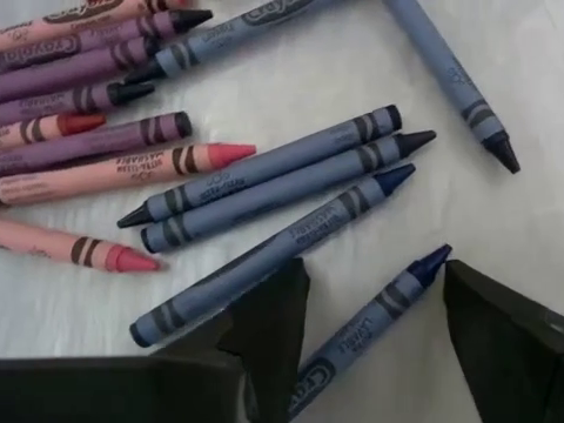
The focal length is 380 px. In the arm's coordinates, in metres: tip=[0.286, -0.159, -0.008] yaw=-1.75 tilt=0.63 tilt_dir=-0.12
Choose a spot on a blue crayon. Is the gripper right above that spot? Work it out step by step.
Blue crayon: pixel (202, 300)
Going straight down, the gripper lands at: (373, 282)
Offset right in the picture ≈ -0.045 m
Offset up in the picture ≈ -0.006 m
Picture right, in the arm's axes = (cos(yaw), sin(yaw)) = (cos(-1.75), sin(-1.75)) = (-0.178, -0.984)
Picture up, in the arm's axes = (-sin(yaw), cos(yaw)) = (0.984, -0.178)
Move = offset right × picture right + offset up × picture up = -0.045 × (-0.178, -0.984) + (-0.006) × (0.984, -0.178) = (0.002, 0.045) m
Goal = tip + move = (0.286, -0.159) + (0.002, 0.045) = (0.288, -0.114) m
Length of the move = √(0.002² + 0.045²) = 0.045 m
Lined up (within 0.02 m)? 0.045 ≥ 0.02, so no
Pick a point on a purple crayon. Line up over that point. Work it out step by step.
Purple crayon: pixel (159, 129)
Going straight down, the gripper lands at: (373, 282)
Offset right in the picture ≈ -0.060 m
Offset up in the picture ≈ 0.042 m
Picture right, in the arm's axes = (cos(yaw), sin(yaw)) = (cos(-1.75), sin(-1.75)) = (-0.178, -0.984)
Picture up, in the arm's axes = (-sin(yaw), cos(yaw)) = (0.984, -0.178)
Move = offset right × picture right + offset up × picture up = -0.060 × (-0.178, -0.984) + 0.042 × (0.984, -0.178) = (0.052, 0.052) m
Goal = tip + move = (0.286, -0.159) + (0.052, 0.052) = (0.338, -0.107) m
Length of the move = √(0.052² + 0.052²) = 0.074 m
Lined up before moving (within 0.02 m)? 0.074 ≥ 0.02, so no
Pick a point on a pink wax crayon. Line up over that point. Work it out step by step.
Pink wax crayon: pixel (22, 239)
Going straight down, the gripper lands at: (373, 282)
Offset right in the picture ≈ -0.097 m
Offset up in the picture ≈ 0.011 m
Picture right, in the arm's axes = (cos(yaw), sin(yaw)) = (cos(-1.75), sin(-1.75)) = (-0.178, -0.984)
Picture up, in the arm's axes = (-sin(yaw), cos(yaw)) = (0.984, -0.178)
Move = offset right × picture right + offset up × picture up = -0.097 × (-0.178, -0.984) + 0.011 × (0.984, -0.178) = (0.028, 0.093) m
Goal = tip + move = (0.286, -0.159) + (0.028, 0.093) = (0.314, -0.066) m
Length of the move = √(0.028² + 0.093²) = 0.097 m
Lined up before moving (within 0.02 m)? 0.097 ≥ 0.02, so no
